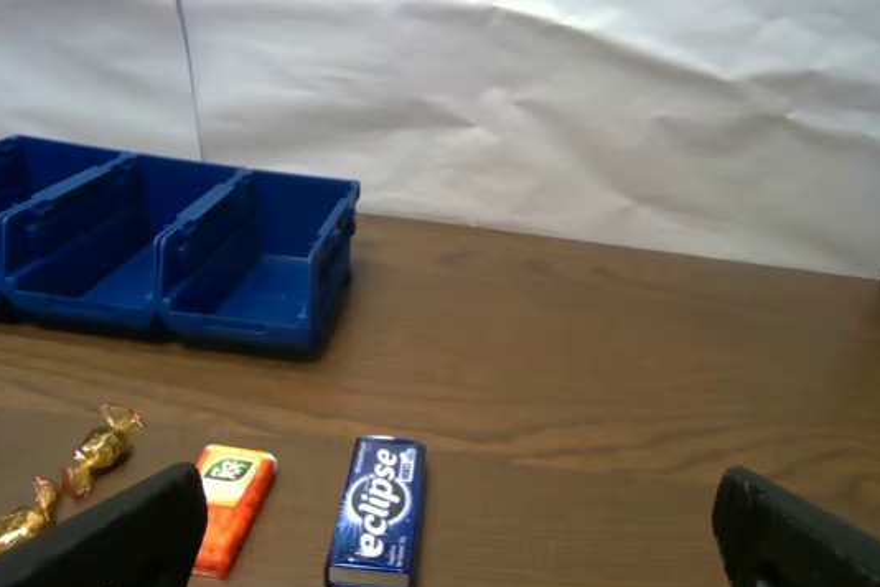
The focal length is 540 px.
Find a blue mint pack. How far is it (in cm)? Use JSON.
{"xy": [379, 511], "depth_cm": 25.3}
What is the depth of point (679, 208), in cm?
60.1
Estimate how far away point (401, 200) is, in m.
0.596
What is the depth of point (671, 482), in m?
0.326
